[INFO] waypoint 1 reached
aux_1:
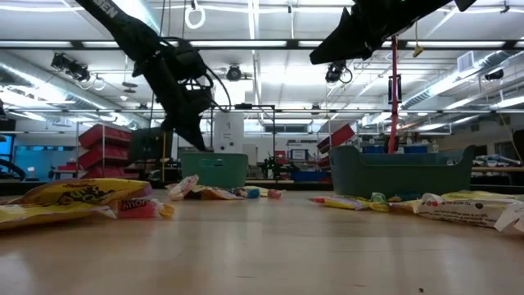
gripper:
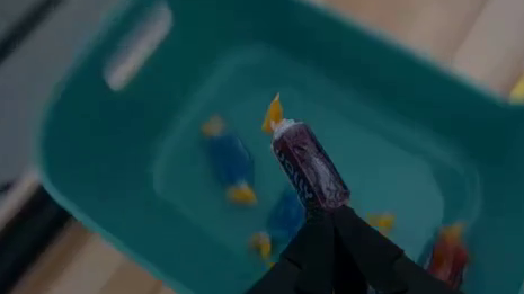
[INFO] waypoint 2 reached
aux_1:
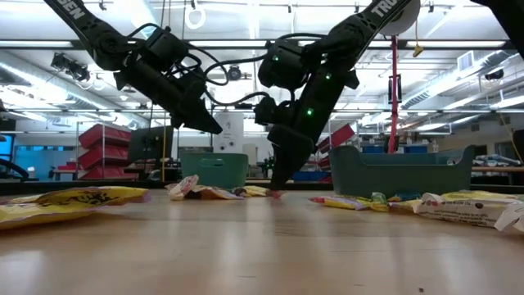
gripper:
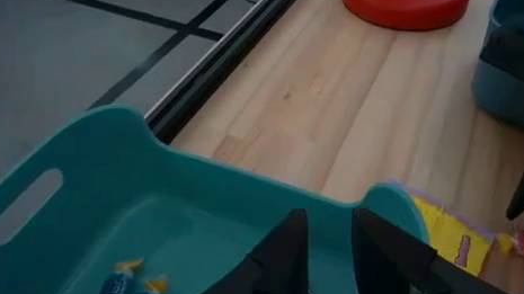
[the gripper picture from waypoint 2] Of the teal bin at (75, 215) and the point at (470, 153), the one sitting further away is the point at (470, 153).
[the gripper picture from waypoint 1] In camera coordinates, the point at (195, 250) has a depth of 0.17 meters.
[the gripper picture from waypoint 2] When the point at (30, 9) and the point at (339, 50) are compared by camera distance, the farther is the point at (30, 9).
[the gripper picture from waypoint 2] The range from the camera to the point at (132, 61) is 1.79 meters.
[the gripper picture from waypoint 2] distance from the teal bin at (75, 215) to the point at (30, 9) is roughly 2.41 meters
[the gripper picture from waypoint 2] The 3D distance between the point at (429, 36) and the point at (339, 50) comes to 0.10 meters.
